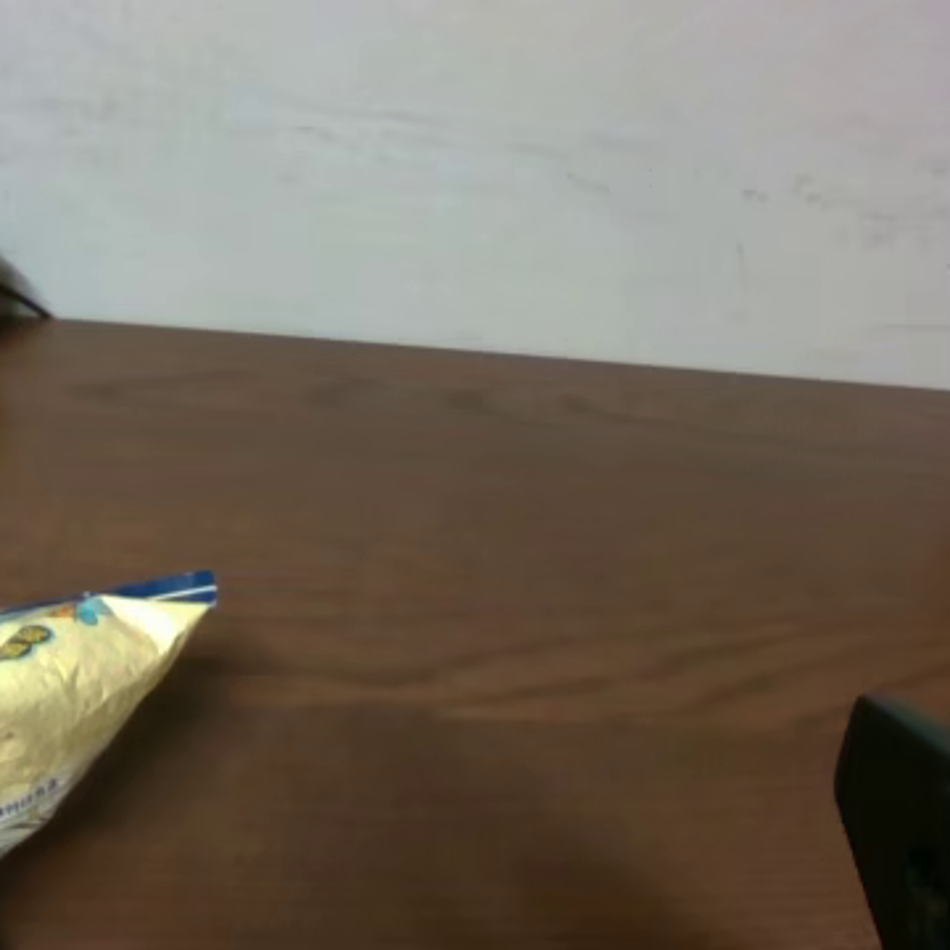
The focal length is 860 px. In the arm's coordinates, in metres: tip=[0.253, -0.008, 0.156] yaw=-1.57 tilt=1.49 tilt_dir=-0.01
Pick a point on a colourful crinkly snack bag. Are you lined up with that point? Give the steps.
Colourful crinkly snack bag: pixel (43, 674)
Spot straight below the gripper: below the picture
Gap right in the picture: about -0.084 m
Gap up in the picture: about 0.101 m
Picture right, in the arm's axes = (cos(yaw), sin(yaw)) = (cos(-1.57), sin(-1.57)) = (0.001, -1.000)
Picture up, in the arm's axes = (-sin(yaw), cos(yaw)) = (1.000, 0.001)
Move = gap right * picture right + gap up * picture up = -0.084 * (0.001, -1.000) + 0.101 * (1.000, 0.001) = (0.101, 0.084) m
New position = tip + move = (0.253, -0.008) + (0.101, 0.084) = (0.354, 0.076) m
Length of the move = sqrt(0.101^2 + 0.084^2) = 0.131 m
Lined up (within 0.02 m)? 0.131 >= 0.02, so no
